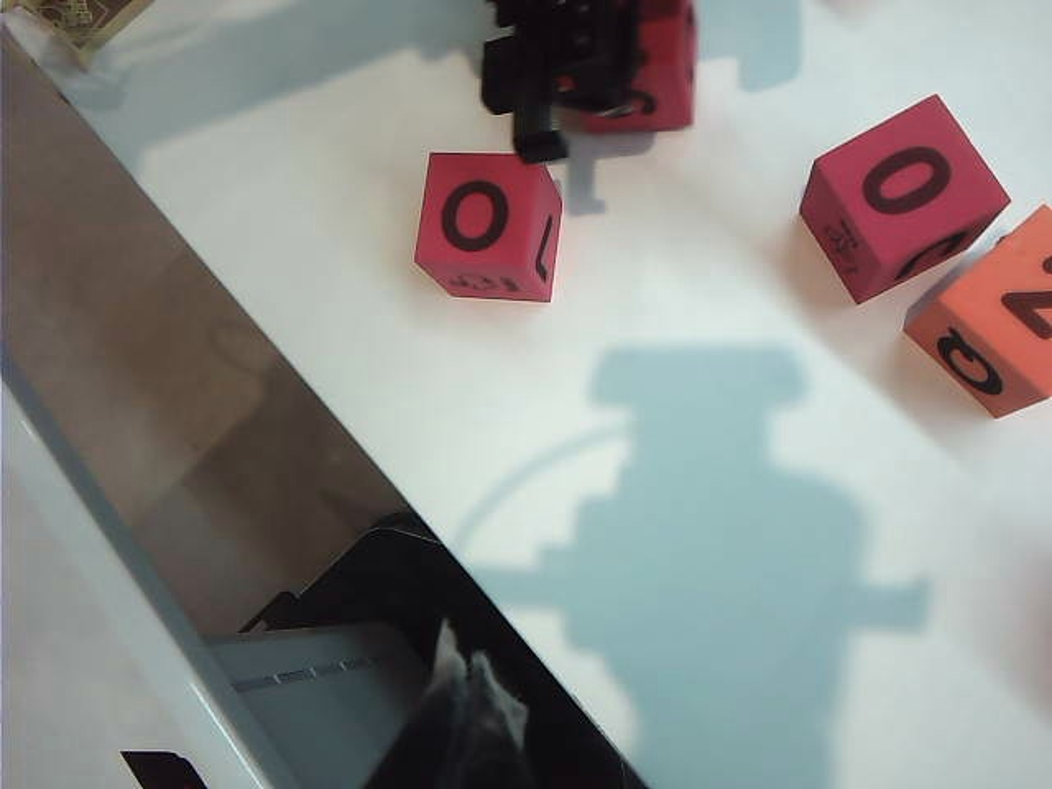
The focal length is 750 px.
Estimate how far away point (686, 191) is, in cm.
35.1
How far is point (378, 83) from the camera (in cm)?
39.8
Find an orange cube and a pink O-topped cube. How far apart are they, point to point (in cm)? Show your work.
Orange cube: at (983, 327), depth ≈ 26.6 cm
Pink O-topped cube: at (487, 239), depth ≈ 31.5 cm
Gap in the image plane ≈ 18.4 cm
Depth gap = 31.5 − 26.6 = 4.9 cm
Straight-line distance = √(gap in the image plane² + depth gap²) = √(18.4² + 4.9²) = 19.0 cm
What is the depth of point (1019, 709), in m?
0.288
